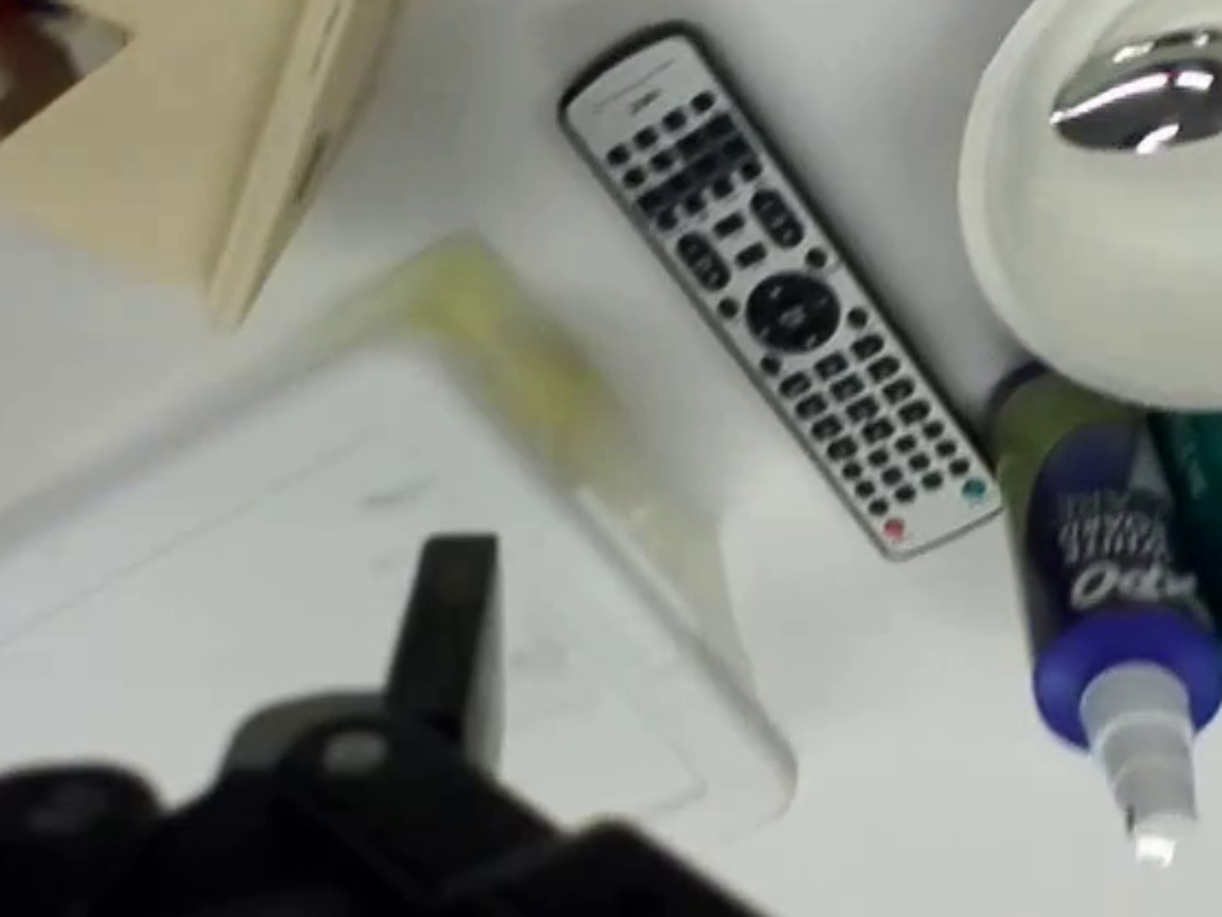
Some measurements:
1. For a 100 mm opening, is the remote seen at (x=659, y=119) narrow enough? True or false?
true
